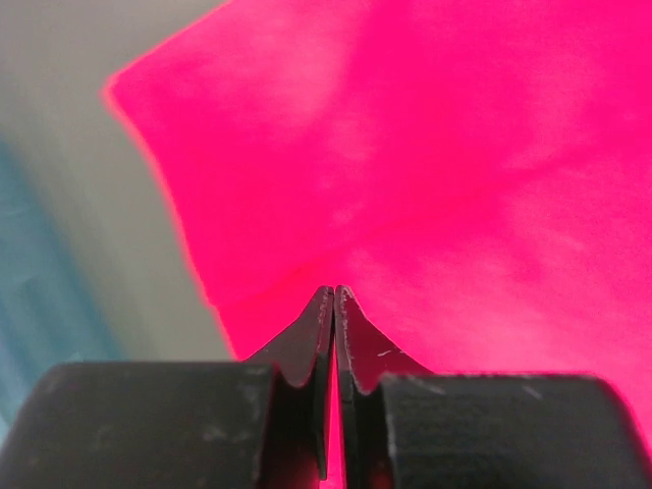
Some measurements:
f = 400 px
Question: How far off is point (505,80) from point (136,76), in centimeters? Roughly is fine.
Answer: 17 cm

Question: Quick check: how far is point (392,38) from point (430,179), in centimeters? Roughly is fine.
Answer: 6 cm

Question: How far from the camera would you say point (185,280) is, in centimeters? Roughly is fine.
Answer: 22 cm

Question: At what distance from the camera does point (505,80) appear, in centimeters? Roughly is fine.
Answer: 15 cm

Question: Okay, point (430,179) versus point (297,268): which one's closer to the camera?
Answer: point (430,179)

Question: What's the depth of point (278,70) in this frame, in centimeters? Roughly is fine.
Answer: 17 cm

Question: If I'm looking through this camera, how far away is point (392,38), in centimeters? Roughly is fine.
Answer: 16 cm

Question: Tell me the distance between the camera and point (136,76). Give it in centimeters. Roughly is fine.
Answer: 19 cm

